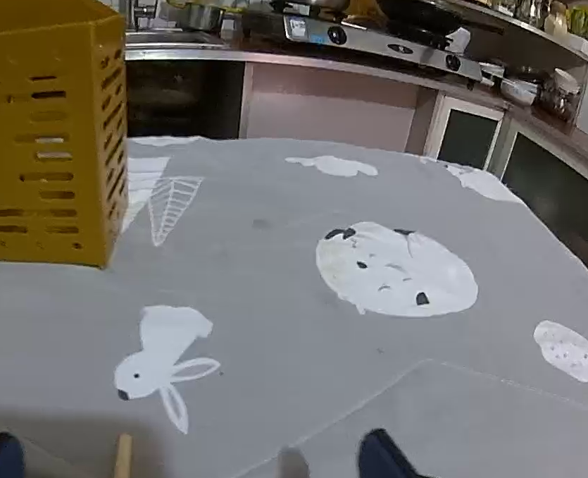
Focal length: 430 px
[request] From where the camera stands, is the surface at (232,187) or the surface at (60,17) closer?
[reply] The surface at (60,17).
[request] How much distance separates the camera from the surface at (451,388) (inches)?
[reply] 7.5 inches.
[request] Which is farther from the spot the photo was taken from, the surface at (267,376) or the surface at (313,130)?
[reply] The surface at (313,130).
